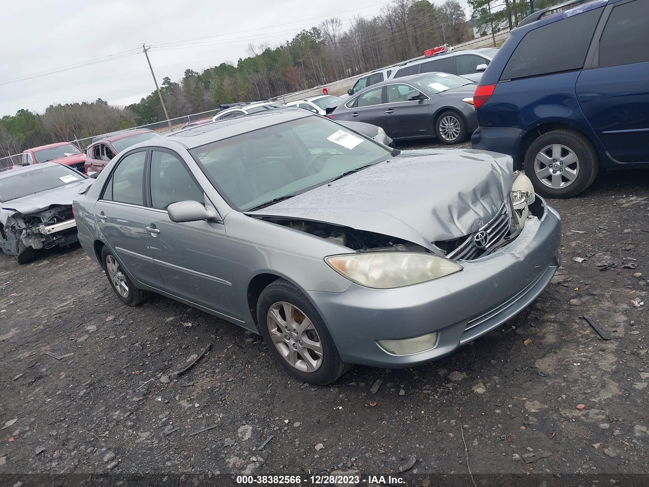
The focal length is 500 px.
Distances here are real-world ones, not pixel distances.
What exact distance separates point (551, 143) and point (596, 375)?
321 centimetres

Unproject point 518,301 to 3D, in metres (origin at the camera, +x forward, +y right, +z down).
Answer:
(2.99, 1.15, 0.34)

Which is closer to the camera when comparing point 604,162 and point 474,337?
point 474,337

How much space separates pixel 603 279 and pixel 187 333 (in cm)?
343

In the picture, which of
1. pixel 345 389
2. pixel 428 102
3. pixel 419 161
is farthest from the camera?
pixel 428 102

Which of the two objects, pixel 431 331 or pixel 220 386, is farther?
pixel 220 386

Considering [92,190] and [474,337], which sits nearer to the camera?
[474,337]

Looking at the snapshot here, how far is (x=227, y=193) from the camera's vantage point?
3.54 m

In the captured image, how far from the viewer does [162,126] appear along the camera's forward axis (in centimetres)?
4247

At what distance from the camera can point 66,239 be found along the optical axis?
340 inches

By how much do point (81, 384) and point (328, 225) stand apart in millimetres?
2564

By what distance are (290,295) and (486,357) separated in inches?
50.8

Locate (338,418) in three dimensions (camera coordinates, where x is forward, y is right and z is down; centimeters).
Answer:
(292, 8, 101)

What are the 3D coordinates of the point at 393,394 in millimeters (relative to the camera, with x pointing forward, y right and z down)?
(3018, 415, 900)

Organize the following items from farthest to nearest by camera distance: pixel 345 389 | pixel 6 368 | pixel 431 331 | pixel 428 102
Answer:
pixel 428 102
pixel 6 368
pixel 345 389
pixel 431 331

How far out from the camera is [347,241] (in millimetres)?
3047

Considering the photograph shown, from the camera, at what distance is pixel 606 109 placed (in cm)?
475

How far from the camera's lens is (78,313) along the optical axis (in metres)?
5.72

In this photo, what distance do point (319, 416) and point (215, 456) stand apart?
63 cm

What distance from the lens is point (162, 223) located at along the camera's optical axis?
400cm

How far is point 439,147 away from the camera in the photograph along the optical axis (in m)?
10.0

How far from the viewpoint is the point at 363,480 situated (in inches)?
96.5

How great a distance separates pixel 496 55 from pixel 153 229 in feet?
13.9
